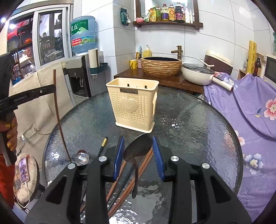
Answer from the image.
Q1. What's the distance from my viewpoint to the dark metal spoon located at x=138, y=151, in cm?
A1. That's 11.6 centimeters.

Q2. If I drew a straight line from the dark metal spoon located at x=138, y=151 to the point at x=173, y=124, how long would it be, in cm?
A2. approx 29.3 centimeters

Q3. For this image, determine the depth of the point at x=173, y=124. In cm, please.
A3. Estimated at 37.6 centimeters.

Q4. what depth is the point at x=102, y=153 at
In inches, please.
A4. 11.0 inches, roughly.

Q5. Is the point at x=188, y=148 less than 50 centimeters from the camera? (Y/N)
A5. Y.

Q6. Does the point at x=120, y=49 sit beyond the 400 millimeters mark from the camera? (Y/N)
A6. Y.

